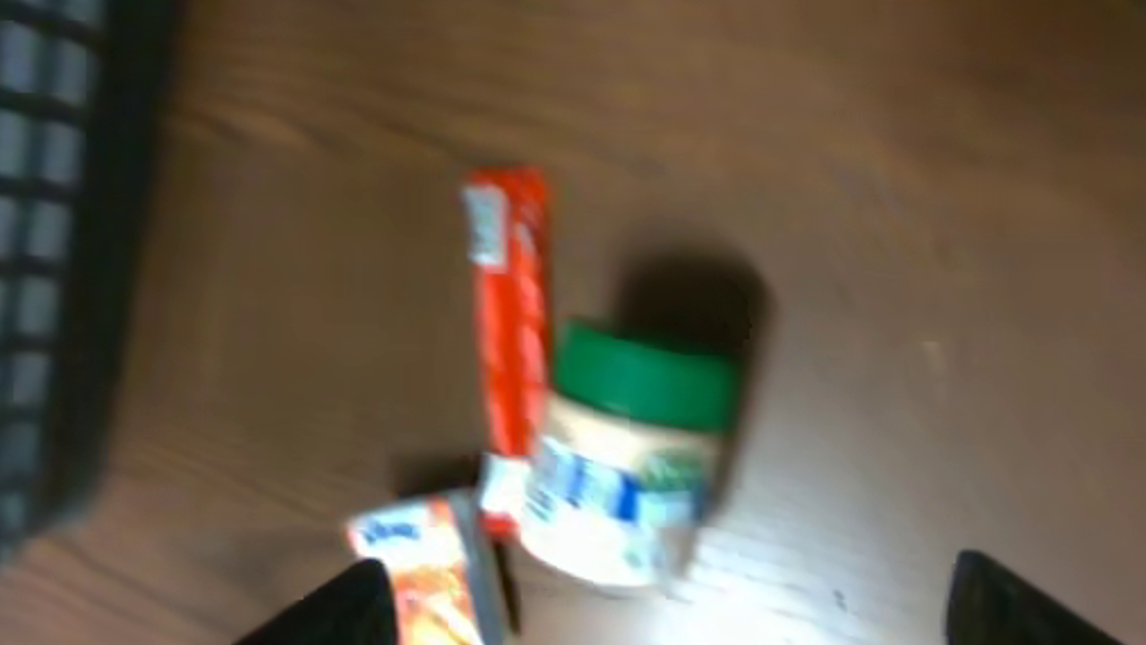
the green lid near (644, 381) vs the grey perforated plastic basket near (60, 19) farther: the grey perforated plastic basket
the green lid near (644, 381) width, estimated: 1.0 in
the green lid near (644, 381) major axis length: 2.5 in
line length the grey perforated plastic basket near (60, 19) to the green lid near (644, 381): 12.2 in
